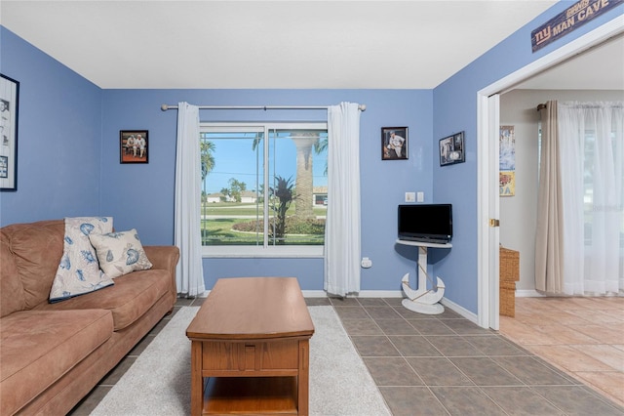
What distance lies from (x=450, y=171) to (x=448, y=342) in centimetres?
178

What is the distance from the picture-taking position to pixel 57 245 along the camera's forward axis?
202cm

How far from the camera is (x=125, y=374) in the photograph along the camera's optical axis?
1.76 meters

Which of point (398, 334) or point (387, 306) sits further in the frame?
point (387, 306)

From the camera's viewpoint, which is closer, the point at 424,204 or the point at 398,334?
the point at 398,334

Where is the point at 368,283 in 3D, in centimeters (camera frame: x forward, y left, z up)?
(334, -72, -97)

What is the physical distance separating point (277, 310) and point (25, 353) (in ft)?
3.81

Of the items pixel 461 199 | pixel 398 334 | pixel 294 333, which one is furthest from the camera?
pixel 461 199

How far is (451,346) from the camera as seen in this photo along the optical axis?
2.16m

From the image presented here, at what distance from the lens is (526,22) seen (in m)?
2.06

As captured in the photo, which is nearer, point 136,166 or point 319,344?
point 319,344

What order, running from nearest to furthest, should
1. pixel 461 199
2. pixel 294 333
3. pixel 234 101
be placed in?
1. pixel 294 333
2. pixel 461 199
3. pixel 234 101

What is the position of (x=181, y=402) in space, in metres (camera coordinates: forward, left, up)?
(1.50, 0.75, -1.12)

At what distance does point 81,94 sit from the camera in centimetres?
293

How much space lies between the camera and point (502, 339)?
7.47 feet

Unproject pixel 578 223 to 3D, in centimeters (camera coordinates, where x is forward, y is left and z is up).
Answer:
(321, -328, -19)

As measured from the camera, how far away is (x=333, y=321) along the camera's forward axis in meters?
2.61

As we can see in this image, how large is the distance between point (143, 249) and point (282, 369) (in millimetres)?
2130

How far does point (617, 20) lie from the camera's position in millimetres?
1517

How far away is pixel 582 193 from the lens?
127 inches

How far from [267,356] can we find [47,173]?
2.86 m

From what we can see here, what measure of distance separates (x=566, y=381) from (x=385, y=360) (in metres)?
1.16

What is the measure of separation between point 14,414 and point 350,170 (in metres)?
3.04
